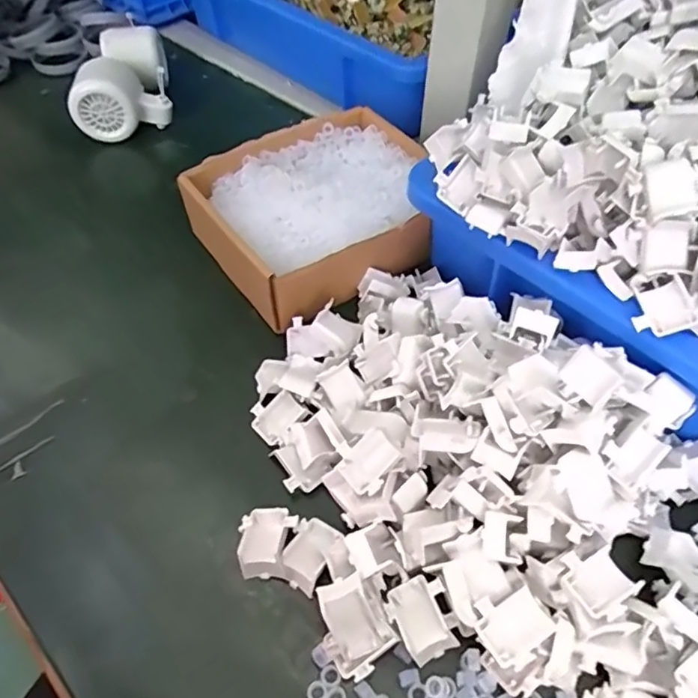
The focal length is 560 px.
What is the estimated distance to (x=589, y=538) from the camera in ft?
0.84

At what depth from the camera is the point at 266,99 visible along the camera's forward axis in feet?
1.90

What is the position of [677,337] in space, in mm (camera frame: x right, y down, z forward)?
(156, -6, 267)

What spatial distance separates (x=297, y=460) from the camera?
0.31 m

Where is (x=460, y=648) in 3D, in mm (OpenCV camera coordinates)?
(50, 136, 255)

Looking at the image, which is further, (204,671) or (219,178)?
(219,178)

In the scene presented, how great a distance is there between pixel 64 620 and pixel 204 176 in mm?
294

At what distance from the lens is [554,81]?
32.0cm

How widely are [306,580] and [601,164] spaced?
252 mm

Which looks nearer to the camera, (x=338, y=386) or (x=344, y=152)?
(x=338, y=386)

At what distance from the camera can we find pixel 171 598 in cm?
27.5

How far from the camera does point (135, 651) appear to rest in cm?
25.8

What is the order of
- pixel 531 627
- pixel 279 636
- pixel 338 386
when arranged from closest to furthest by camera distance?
pixel 531 627
pixel 279 636
pixel 338 386

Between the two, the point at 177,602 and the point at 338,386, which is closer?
the point at 177,602

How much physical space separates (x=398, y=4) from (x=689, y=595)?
0.65 metres

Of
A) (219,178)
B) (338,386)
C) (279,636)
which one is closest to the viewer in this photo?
(279,636)

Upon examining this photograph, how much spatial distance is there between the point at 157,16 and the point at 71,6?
96mm

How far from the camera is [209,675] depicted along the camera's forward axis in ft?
0.82

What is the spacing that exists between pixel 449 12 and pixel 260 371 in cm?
27.9

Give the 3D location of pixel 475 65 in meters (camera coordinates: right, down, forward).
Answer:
(0.091, -0.203, 0.403)

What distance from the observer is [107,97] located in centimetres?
48.6

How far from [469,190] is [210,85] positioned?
39.6 cm

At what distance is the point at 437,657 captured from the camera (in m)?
0.26
